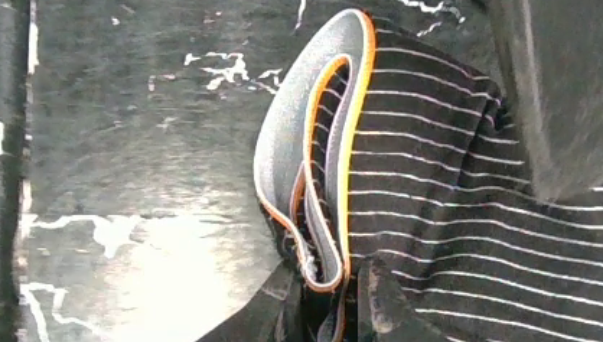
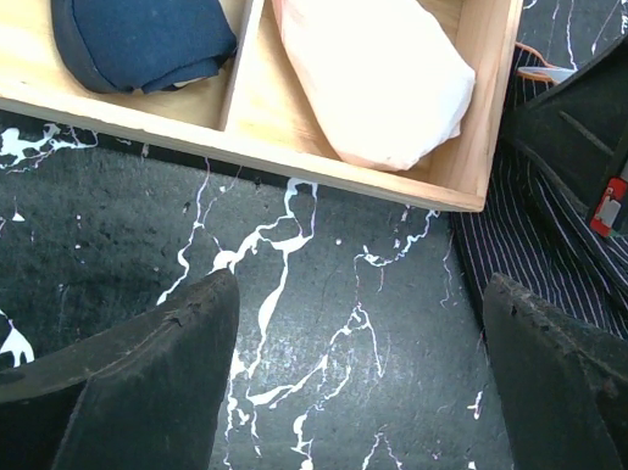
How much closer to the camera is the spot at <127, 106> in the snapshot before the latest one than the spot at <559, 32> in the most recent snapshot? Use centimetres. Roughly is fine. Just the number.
12
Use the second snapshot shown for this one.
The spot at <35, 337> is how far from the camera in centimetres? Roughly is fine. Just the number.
23
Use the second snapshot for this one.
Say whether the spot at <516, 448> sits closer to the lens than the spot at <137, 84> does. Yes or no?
Yes
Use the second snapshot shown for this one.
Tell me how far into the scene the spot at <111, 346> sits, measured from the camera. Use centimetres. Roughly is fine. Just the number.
10
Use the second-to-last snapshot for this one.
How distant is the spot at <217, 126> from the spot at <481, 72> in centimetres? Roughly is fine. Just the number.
7
